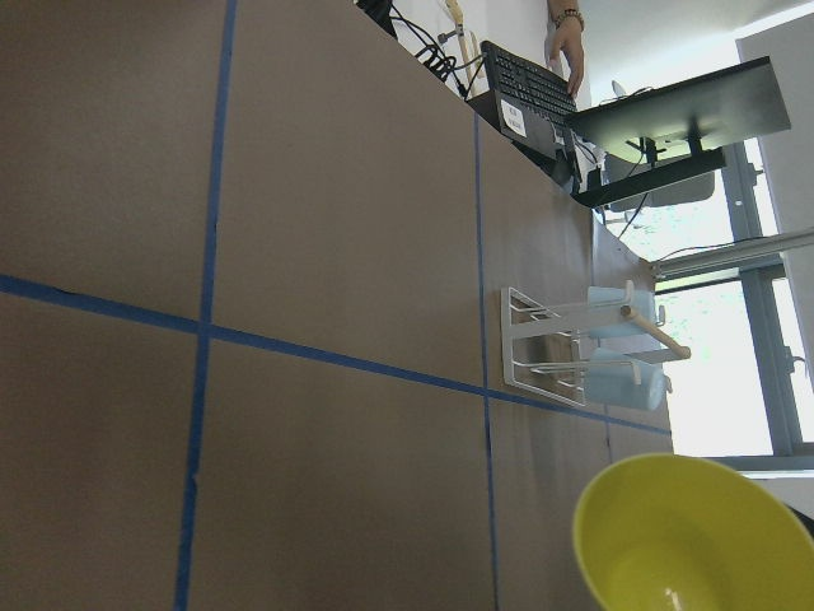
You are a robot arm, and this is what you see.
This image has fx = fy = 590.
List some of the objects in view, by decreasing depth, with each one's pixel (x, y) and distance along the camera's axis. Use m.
black monitor: [681, 129]; 1.127 m
white cup rack: [523, 318]; 0.837 m
light blue cup: [642, 301]; 0.786 m
light blue cup: [614, 385]; 0.755 m

